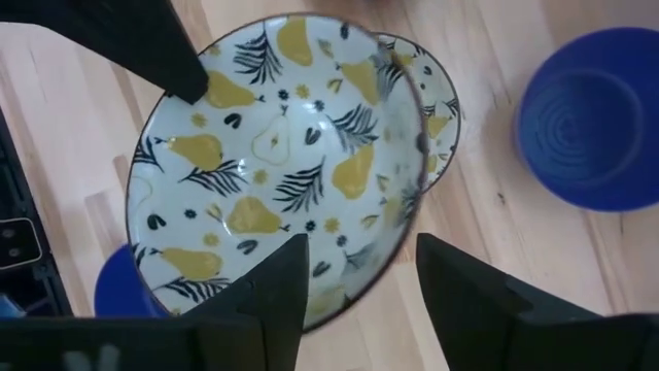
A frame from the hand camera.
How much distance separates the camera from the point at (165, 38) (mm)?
Somewhere near 126 mm.
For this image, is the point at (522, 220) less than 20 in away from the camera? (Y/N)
Y
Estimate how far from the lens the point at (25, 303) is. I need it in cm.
Close to 33.1 cm.
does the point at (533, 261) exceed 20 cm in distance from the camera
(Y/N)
Y
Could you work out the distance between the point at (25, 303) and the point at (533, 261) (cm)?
~47.7 cm
